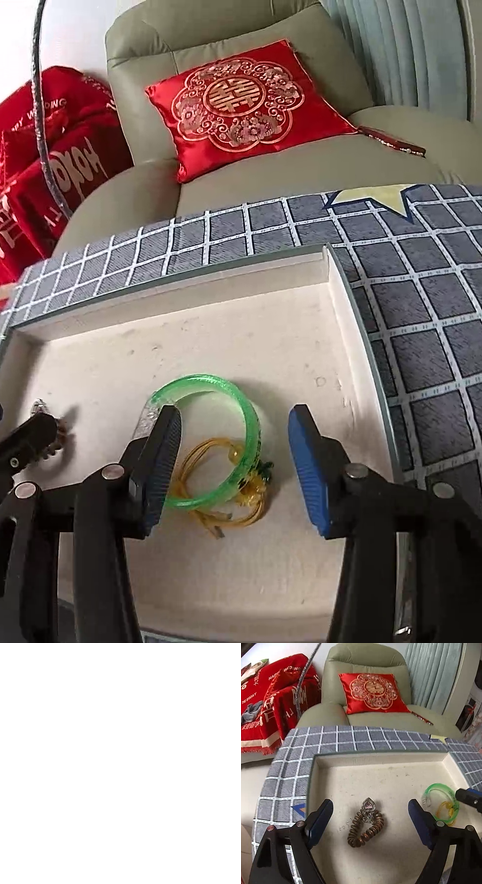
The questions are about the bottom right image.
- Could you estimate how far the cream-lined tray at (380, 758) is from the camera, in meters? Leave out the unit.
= 0.199
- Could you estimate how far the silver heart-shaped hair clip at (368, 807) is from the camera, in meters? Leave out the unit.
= 0.136
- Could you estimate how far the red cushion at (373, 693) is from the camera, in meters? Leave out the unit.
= 0.602
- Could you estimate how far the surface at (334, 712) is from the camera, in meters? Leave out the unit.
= 0.519
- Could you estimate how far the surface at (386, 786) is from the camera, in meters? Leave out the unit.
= 0.179
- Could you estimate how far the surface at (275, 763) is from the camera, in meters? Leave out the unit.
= 0.195
